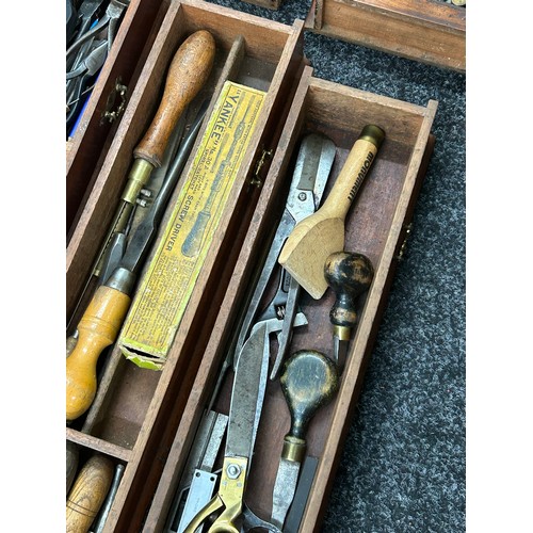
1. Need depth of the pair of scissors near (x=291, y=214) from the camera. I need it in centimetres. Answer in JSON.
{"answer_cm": 113}
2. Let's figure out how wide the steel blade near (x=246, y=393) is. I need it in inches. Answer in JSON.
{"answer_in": 1}
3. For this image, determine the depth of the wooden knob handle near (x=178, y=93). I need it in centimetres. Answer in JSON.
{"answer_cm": 113}
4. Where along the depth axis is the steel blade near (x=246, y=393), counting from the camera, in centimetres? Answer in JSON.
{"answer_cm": 107}
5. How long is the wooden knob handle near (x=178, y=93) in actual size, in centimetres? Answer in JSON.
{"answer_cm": 14}
